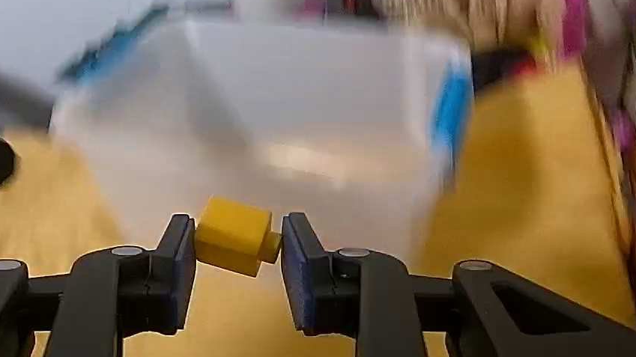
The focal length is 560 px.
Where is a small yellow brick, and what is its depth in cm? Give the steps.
Pixel: (235, 245)
Edge pixels: (227, 270), (245, 205)
Size in the image = √((245 − 227)² + (270 − 205)²) = 67 px
Real size ≈ 1.7 cm
Distance = focal length × real size ÷ size in the image = 560 × 1.7 ÷ 67 = 14.2 cm
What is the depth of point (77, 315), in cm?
7.5
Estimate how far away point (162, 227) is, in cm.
41.6
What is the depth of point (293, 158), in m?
0.528
